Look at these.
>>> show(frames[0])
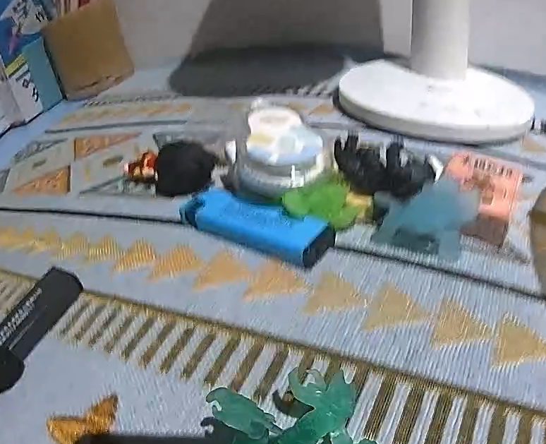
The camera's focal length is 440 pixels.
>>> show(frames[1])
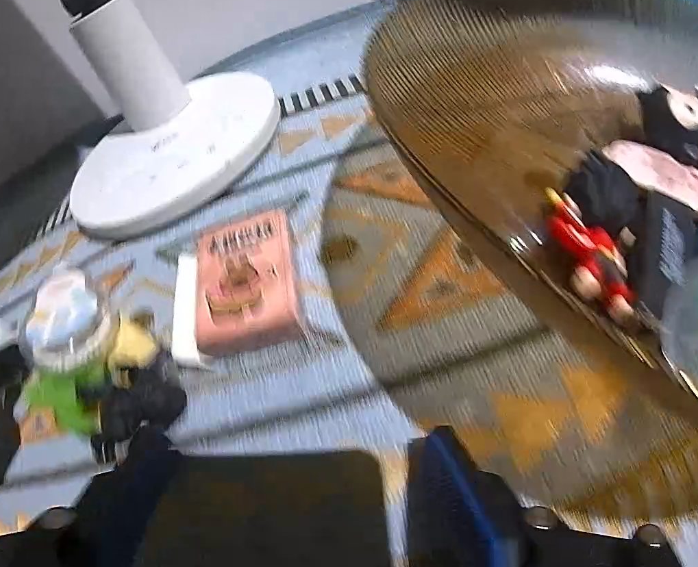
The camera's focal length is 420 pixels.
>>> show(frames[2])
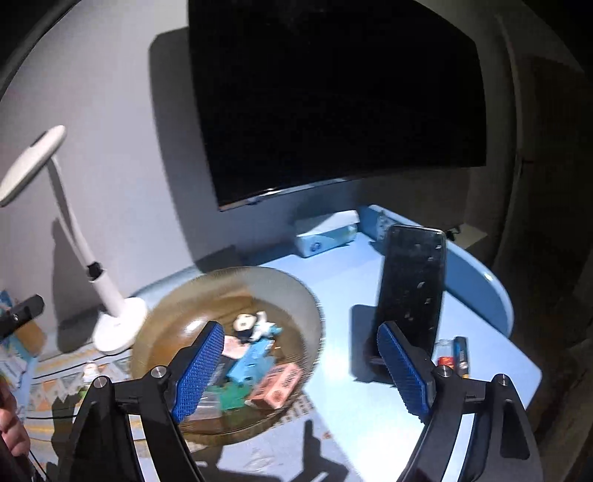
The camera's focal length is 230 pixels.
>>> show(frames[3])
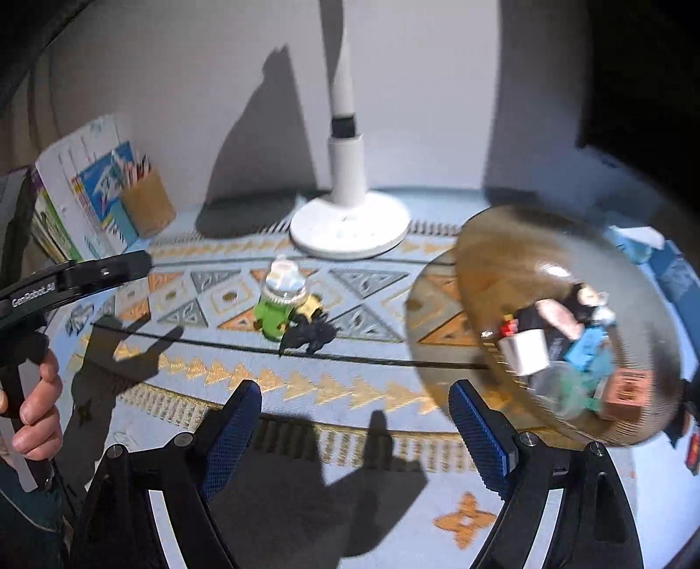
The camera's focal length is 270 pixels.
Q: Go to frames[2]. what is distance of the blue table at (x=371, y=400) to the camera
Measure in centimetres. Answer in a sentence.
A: Measured from the camera, the blue table at (x=371, y=400) is 22.9cm away.
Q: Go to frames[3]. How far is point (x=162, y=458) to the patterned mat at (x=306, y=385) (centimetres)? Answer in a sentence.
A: The patterned mat at (x=306, y=385) lies at a distance from point (x=162, y=458) of about 15.4cm.
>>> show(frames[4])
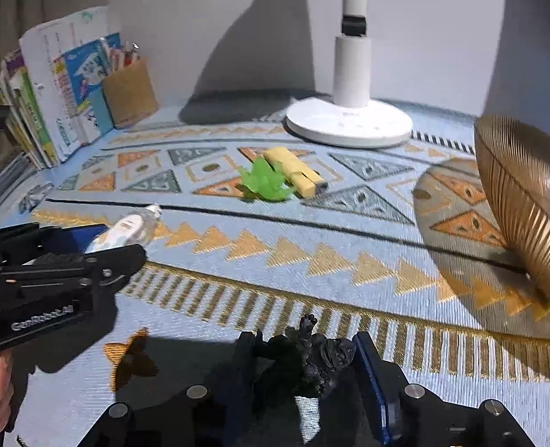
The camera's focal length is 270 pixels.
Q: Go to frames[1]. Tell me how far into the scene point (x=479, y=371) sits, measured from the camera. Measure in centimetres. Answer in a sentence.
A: Point (x=479, y=371) has a depth from the camera of 13.7cm.
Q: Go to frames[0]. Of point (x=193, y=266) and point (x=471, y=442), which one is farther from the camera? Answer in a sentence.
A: Measured from the camera, the farther of point (x=471, y=442) and point (x=193, y=266) is point (x=193, y=266).
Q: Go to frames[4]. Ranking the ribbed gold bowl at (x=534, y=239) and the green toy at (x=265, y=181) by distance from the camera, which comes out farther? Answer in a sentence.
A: Of the ribbed gold bowl at (x=534, y=239) and the green toy at (x=265, y=181), the more distant from the viewpoint is the green toy.
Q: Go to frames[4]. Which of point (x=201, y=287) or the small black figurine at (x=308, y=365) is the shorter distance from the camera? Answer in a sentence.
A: Between point (x=201, y=287) and the small black figurine at (x=308, y=365), the one more in the foreground is the small black figurine at (x=308, y=365).
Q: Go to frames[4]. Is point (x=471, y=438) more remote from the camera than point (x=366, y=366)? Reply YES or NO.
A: NO
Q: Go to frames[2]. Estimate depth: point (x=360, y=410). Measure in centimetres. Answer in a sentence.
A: The distance between the lens and point (x=360, y=410) is 22.1cm.
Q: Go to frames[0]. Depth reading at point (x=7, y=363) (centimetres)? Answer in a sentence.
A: The camera sees point (x=7, y=363) at a depth of 16.2cm.
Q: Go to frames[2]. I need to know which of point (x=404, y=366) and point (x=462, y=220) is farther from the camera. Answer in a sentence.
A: From the camera's viewpoint, the farther of point (x=404, y=366) and point (x=462, y=220) is point (x=462, y=220).
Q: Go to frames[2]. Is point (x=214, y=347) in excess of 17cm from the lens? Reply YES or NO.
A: NO
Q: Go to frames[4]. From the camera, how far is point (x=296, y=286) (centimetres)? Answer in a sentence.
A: Relative to the camera, point (x=296, y=286) sits at a depth of 15.3cm.
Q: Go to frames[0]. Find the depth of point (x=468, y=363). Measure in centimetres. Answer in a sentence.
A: Relative to the camera, point (x=468, y=363) sits at a depth of 14.4cm.
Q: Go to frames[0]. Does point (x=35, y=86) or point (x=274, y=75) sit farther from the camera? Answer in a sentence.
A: Out of point (x=35, y=86) and point (x=274, y=75), the one further from the camera is point (x=35, y=86).
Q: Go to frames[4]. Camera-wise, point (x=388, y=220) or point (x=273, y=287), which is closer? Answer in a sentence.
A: From the camera's viewpoint, the closer of point (x=388, y=220) and point (x=273, y=287) is point (x=273, y=287).
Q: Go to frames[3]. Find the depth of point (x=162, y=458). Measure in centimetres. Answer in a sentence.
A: The distance from the camera to point (x=162, y=458) is 5.6cm.
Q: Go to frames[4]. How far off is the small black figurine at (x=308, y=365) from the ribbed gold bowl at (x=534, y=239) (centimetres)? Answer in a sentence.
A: The 3D distance between the ribbed gold bowl at (x=534, y=239) and the small black figurine at (x=308, y=365) comes to 13.0cm.
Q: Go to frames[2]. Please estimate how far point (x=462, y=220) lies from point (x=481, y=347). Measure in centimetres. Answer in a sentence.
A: The distance separating point (x=462, y=220) and point (x=481, y=347) is roughly 89.1cm.
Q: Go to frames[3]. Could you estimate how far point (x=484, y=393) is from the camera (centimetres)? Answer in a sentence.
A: Along the camera's viewing axis, point (x=484, y=393) is 19.0cm out.
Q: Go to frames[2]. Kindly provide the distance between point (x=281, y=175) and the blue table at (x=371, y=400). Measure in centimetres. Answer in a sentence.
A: The straight-line distance between point (x=281, y=175) and the blue table at (x=371, y=400) is 36.1cm.
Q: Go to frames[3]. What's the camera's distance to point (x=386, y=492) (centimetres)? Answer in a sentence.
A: The depth of point (x=386, y=492) is 15.0cm.
